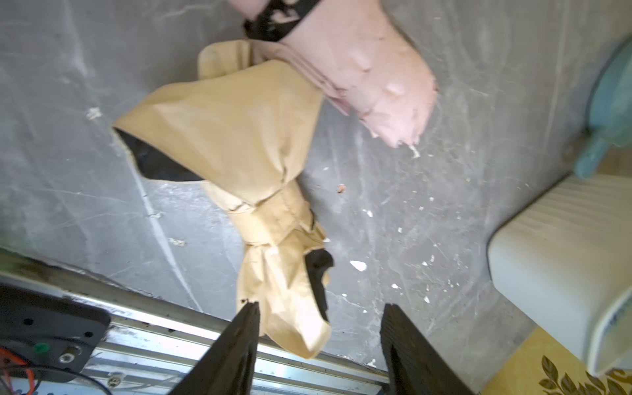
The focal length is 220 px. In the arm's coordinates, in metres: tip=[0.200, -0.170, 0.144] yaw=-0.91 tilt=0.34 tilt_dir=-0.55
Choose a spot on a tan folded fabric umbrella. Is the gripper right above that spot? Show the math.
Tan folded fabric umbrella: at (252, 164)
Spot straight below the gripper: (283, 227)
Error right in the image ≈ -0.018 m
Error up in the image ≈ 0.048 m
Image right, in the arm's axes = (cos(yaw), sin(yaw)) = (cos(-0.91), sin(-0.91)) = (0.614, -0.790)
Image up, in the arm's axes = (-sin(yaw), cos(yaw)) = (0.790, 0.614)
Move = error right × image right + error up × image up = -0.018 × (0.614, -0.790) + 0.048 × (0.790, 0.614) = (0.027, 0.044) m
New position = tip + move = (0.200, -0.170) + (0.027, 0.044) = (0.227, -0.126) m
Length of the move = √(0.027² + 0.044²) = 0.052 m
Lined up (within 0.02 m)? 0.052 ≥ 0.02, so no
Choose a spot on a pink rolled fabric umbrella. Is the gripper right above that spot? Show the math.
Pink rolled fabric umbrella: at (362, 68)
Spot straight below the gripper: (283, 227)
Error right in the image ≈ 0.062 m
Error up in the image ≈ 0.103 m
Image right, in the arm's axes = (cos(yaw), sin(yaw)) = (cos(-0.91), sin(-0.91)) = (0.614, -0.790)
Image up, in the arm's axes = (-sin(yaw), cos(yaw)) = (0.790, 0.614)
Move = error right × image right + error up × image up = 0.062 × (0.614, -0.790) + 0.103 × (0.790, 0.614) = (0.119, 0.014) m
New position = tip + move = (0.200, -0.170) + (0.119, 0.014) = (0.319, -0.156) m
Length of the move = √(0.119² + 0.014²) = 0.120 m
Lined up (within 0.02 m)? 0.120 ≥ 0.02, so no
